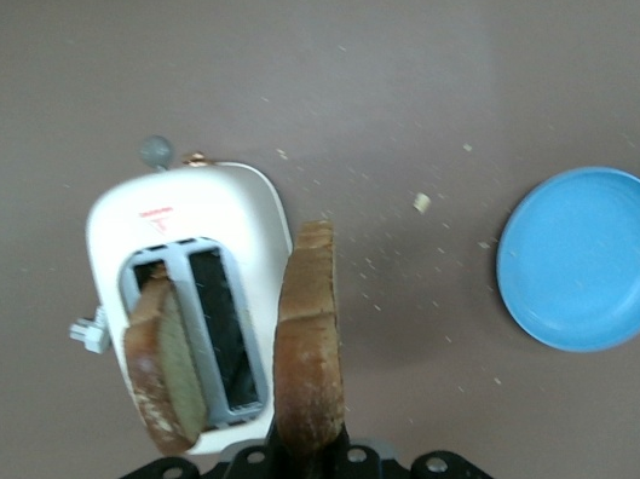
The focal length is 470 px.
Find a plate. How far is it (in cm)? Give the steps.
Location: (591, 243)
Edge pixels: (589, 168), (589, 350)
Size in the image = 350 - 168 = 182 px
Real size ≈ 19.9 cm
Depth = focal length * real size / size in the image = 470 * 19.9 / 182 = 51.4 cm
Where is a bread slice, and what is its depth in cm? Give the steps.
Location: (168, 397)
Edge pixels: (141, 293), (183, 451)
Size in the image = sqrt((183 - 141)^2 + (451 - 293)^2) = 163 px
Real size ≈ 10.7 cm
Depth = focal length * real size / size in the image = 470 * 10.7 / 163 = 30.9 cm
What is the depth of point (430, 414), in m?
0.54
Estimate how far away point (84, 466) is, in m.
0.53
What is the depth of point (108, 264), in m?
0.34
